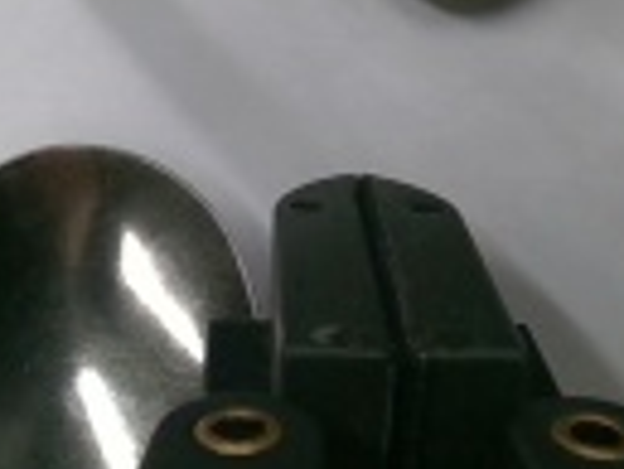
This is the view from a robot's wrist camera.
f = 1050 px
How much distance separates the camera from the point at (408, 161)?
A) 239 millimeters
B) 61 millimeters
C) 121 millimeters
C

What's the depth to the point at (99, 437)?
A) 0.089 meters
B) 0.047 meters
A

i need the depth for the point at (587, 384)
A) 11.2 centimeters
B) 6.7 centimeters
A

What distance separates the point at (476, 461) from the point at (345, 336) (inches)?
0.5 inches

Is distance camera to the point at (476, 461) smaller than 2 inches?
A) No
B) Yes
A

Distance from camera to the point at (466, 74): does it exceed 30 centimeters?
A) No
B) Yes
A

